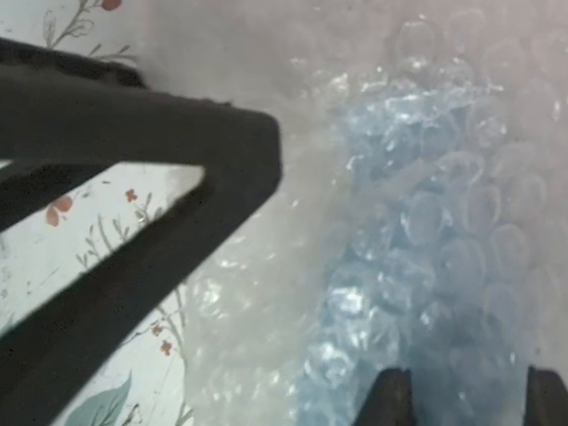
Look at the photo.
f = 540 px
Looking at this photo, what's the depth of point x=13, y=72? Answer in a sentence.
The camera is separated from point x=13, y=72 by 0.078m.
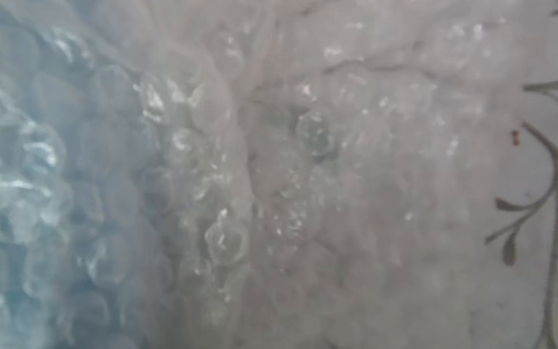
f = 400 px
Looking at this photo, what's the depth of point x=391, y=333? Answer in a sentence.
The camera is separated from point x=391, y=333 by 0.113m.
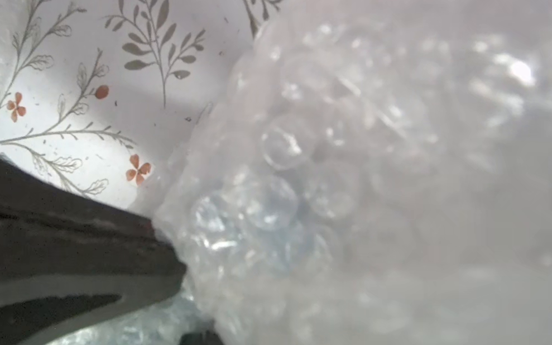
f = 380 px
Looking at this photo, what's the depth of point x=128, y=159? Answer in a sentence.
The camera is separated from point x=128, y=159 by 0.154m.
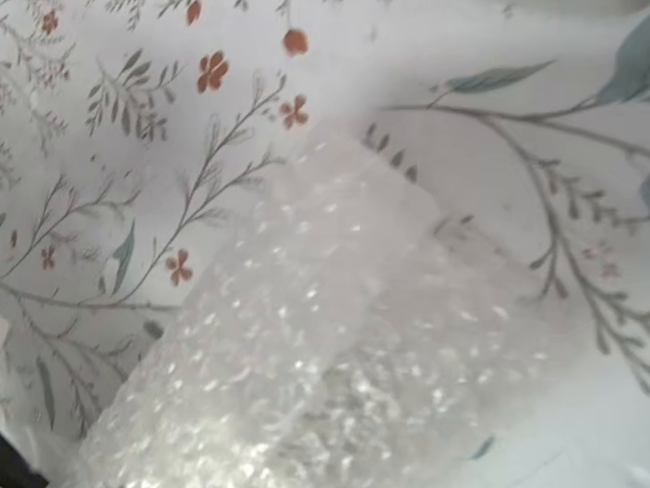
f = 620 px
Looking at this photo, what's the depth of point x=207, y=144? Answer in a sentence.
The camera is separated from point x=207, y=144 by 0.259m.
